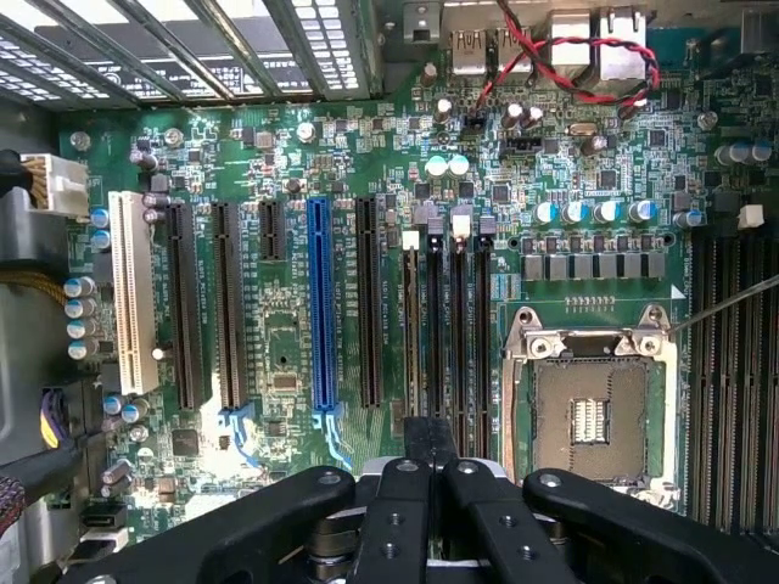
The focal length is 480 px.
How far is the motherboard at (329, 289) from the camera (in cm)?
21.1
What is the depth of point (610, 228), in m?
0.207
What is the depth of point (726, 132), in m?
0.203
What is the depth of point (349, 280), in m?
0.213
